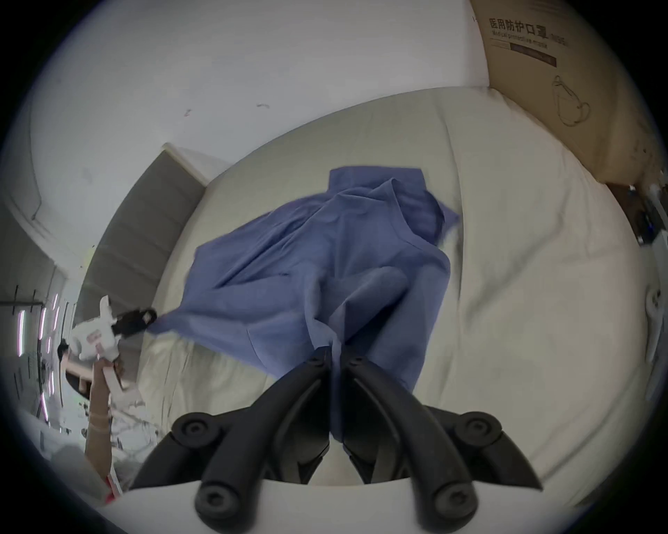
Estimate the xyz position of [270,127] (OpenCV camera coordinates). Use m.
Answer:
(-0.283, -0.623, 0.709)

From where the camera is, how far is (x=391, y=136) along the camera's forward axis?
38.7cm

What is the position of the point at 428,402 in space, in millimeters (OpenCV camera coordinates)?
(99, 141, 160)

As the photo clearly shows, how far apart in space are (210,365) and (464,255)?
0.46 m

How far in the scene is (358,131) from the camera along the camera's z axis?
458 millimetres

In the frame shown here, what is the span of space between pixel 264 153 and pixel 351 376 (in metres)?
0.84

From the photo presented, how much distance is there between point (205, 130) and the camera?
26.71 inches

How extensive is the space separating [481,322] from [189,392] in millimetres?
543

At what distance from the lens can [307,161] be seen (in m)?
0.48

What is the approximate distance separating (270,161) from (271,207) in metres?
0.29

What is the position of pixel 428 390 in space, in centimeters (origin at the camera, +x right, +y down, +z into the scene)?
(9.9, 12.9, 16.6)

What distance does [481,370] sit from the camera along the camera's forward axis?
14.9cm

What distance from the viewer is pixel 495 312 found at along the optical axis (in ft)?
0.55

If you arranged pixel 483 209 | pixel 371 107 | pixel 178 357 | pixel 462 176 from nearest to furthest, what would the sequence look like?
1. pixel 483 209
2. pixel 462 176
3. pixel 178 357
4. pixel 371 107

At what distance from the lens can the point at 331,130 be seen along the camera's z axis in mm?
528

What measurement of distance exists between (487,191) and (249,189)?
0.62 m

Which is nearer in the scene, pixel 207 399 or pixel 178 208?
pixel 207 399

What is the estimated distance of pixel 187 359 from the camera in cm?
34.7

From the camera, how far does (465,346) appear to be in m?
0.17

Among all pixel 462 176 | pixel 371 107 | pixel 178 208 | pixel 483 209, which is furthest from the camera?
pixel 178 208

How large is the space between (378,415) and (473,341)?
17.3 cm

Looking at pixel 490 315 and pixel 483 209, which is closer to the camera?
pixel 490 315

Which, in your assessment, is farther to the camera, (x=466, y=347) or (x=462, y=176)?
(x=462, y=176)
